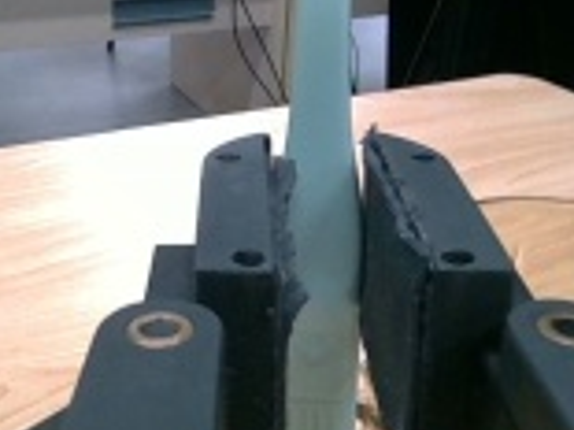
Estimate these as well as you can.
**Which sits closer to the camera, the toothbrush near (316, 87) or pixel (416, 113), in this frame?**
The toothbrush near (316, 87).

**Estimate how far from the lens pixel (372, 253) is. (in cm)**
Approx. 9.7 centimetres.

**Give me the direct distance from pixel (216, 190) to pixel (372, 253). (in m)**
Approx. 0.020 metres.

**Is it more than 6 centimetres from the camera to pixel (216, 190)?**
Yes.

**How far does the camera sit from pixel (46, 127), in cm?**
Approx. 186.4 centimetres.

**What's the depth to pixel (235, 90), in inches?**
Approx. 72.4 inches.

